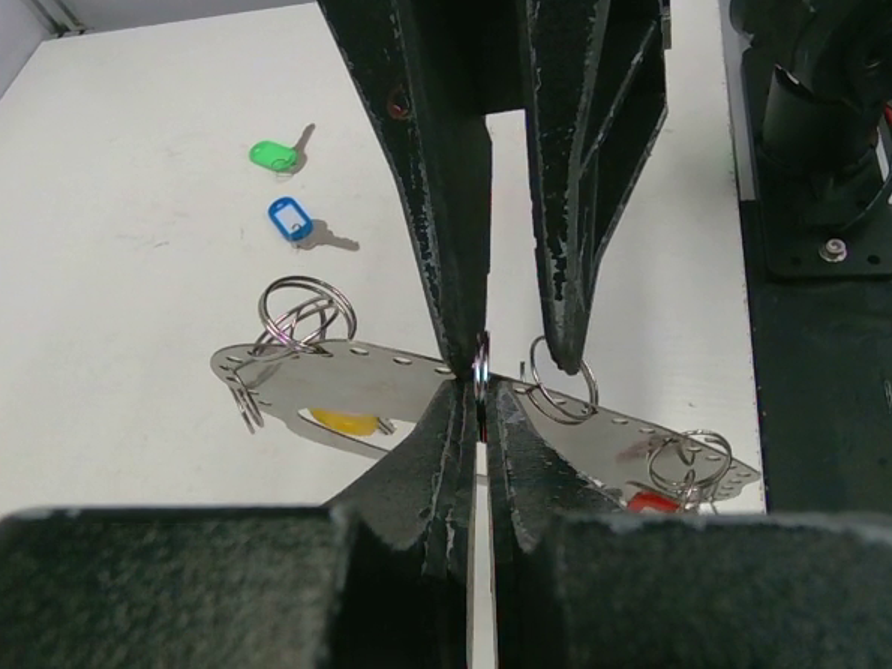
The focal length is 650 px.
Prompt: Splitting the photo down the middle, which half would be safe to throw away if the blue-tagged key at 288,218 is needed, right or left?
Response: right

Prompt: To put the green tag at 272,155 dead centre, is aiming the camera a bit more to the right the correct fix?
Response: no

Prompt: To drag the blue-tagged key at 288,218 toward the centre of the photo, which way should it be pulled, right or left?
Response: right

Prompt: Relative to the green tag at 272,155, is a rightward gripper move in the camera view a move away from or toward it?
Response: away from

